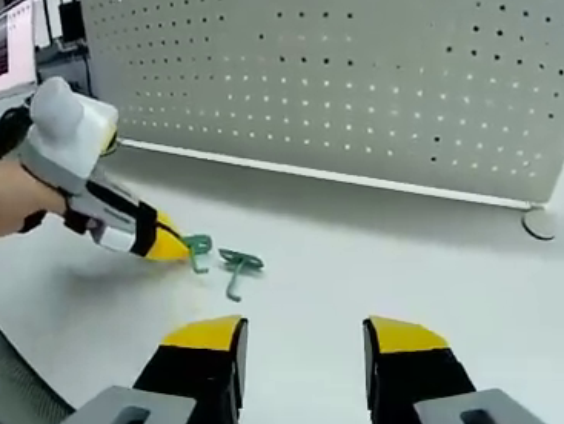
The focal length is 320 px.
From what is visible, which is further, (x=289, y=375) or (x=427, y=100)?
(x=427, y=100)

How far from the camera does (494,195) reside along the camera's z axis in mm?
335

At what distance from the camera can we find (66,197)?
218mm

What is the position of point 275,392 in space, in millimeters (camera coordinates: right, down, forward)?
(-6, 135, 214)

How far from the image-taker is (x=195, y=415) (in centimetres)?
5.7

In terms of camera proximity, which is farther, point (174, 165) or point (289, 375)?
point (174, 165)

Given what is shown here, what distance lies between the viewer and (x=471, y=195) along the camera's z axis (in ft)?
1.14

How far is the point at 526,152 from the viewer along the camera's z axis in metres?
0.28

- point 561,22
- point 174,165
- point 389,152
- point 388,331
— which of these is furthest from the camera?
point 174,165

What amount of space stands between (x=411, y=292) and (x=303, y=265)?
0.343ft

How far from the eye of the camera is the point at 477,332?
0.23 metres

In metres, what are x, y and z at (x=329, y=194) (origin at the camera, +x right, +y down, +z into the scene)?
(0.058, -0.021, 0.391)

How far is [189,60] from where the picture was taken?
0.38 m

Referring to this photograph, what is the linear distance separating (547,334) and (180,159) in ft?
1.71

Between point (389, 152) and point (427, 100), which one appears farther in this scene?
point (389, 152)

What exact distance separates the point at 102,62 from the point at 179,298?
16.54 inches

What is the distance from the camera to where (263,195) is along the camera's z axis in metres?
0.40

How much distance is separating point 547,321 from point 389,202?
9.03 inches

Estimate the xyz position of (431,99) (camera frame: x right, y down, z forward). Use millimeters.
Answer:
(156, -114, 298)

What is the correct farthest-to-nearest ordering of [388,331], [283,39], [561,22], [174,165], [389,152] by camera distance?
[174,165]
[389,152]
[283,39]
[561,22]
[388,331]

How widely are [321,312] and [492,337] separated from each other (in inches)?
5.93

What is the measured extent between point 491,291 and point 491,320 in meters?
0.03

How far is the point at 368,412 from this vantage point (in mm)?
194
